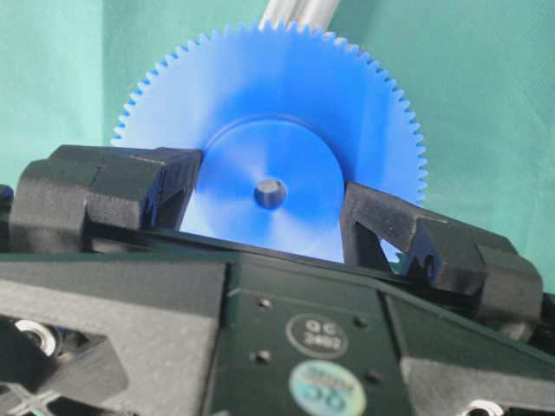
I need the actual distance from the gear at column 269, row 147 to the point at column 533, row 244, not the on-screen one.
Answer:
17.1 cm
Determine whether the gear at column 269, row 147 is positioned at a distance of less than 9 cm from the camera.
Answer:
nope
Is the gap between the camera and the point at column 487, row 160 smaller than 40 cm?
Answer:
yep
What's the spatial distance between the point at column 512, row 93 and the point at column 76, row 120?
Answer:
20.3 cm
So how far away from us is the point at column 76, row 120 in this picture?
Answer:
26.6 cm
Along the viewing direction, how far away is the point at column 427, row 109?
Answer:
26.0 cm
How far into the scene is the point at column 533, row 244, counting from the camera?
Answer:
27.8 cm
